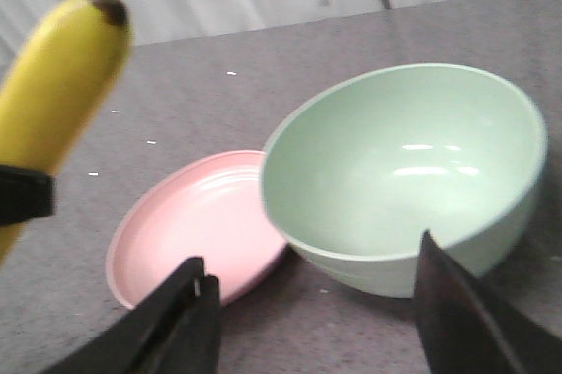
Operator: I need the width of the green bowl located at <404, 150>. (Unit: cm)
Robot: ~18.9 cm
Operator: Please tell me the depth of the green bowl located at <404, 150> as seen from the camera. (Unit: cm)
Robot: ~43.1 cm
